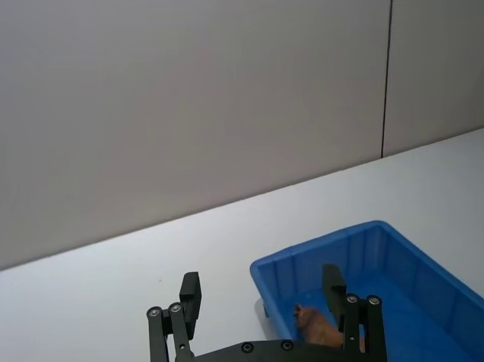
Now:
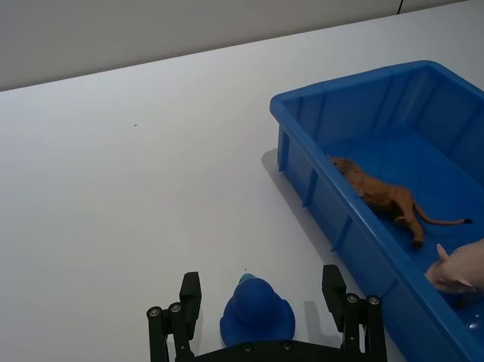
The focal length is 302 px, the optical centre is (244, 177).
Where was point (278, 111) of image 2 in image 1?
[253, 276]
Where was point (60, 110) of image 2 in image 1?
[109, 265]
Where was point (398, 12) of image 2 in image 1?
[381, 156]
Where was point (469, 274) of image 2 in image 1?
out of view
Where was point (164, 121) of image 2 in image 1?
[183, 272]
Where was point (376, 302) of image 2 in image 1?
on the gripper
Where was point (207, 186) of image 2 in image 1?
[209, 332]
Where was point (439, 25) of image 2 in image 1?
[417, 165]
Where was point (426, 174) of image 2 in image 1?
[392, 317]
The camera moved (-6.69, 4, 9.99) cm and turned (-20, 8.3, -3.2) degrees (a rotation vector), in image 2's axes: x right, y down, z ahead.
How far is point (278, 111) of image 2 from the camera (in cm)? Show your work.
Match in image 1: (253, 276)
Lens distortion: small
Without the rotation = (253, 276) rotated by (20, -8.3, 3.2) degrees = (207, 167)
Shift in x = 207 - 278 = -71 px
Pixels from centre = 207 - 244 = -37 px
Depth = (focal length * move right - pixels from centre * move ahead) / shift = (302 * (-6.69) - (-37) * 9.99) / (-71) = (-2020.38 - (-369.63)) / (-71) = -1650.75 / (-71) = 23.2 cm
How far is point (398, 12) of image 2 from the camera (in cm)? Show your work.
Match in image 1: (381, 156)
Lens distortion: small
Without the rotation = (381, 156) rotated by (20, -8.3, 3.2) degrees = (344, 54)
Shift in x = 344 - 398 = -54 px
Pixels from centre = 344 - 244 = 100 px
Depth = (focal length * move right - pixels from centre * move ahead) / shift = (302 * (-6.69) - 100 * 9.99) / (-54) = (-2020.38 - 999) / (-54) = -3019.38 / (-54) = 55.9 cm
